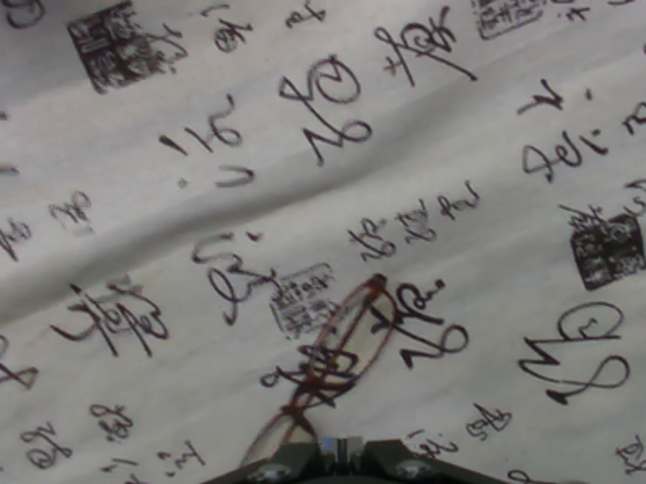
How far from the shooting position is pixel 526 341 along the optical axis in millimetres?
331

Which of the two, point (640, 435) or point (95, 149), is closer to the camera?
point (95, 149)

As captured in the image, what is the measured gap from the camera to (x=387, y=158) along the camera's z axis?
31.7 centimetres

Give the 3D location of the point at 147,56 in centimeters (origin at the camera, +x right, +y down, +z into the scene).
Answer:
(-7.3, -7.7, 31.2)

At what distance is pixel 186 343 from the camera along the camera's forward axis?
327mm

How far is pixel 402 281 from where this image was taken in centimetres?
32.5

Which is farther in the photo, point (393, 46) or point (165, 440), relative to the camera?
point (165, 440)

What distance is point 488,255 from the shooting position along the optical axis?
1.065 ft

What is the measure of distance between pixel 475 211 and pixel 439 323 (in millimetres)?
53

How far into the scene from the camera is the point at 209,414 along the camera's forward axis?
1.085 ft

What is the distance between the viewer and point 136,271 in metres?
0.322

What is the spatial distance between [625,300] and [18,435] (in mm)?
276

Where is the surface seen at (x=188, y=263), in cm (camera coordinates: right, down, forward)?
(-5.8, 0.9, 32.3)

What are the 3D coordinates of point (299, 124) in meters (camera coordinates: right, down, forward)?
(-0.010, -0.050, 0.315)

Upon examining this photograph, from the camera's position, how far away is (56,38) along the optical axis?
310mm

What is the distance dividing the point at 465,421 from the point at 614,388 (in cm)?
7.1

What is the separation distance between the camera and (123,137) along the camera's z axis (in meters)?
0.315

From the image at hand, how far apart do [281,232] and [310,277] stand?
0.079ft

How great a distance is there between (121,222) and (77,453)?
4.14 inches

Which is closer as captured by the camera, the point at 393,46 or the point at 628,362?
the point at 393,46

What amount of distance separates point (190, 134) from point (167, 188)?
0.081 feet
